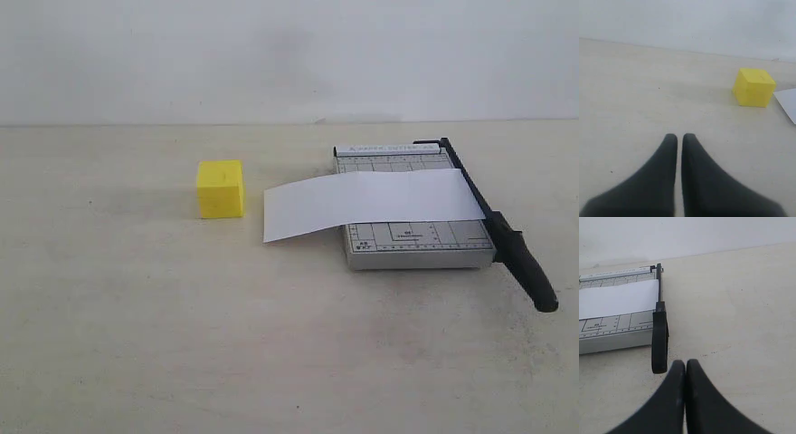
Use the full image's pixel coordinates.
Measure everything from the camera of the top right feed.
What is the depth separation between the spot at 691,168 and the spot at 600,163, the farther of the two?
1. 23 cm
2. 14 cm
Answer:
1.
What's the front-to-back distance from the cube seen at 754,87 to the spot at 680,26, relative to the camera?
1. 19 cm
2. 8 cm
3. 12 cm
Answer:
1.
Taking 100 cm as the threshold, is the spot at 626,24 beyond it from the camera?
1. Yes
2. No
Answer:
2.
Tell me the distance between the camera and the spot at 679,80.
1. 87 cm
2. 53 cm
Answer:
2.
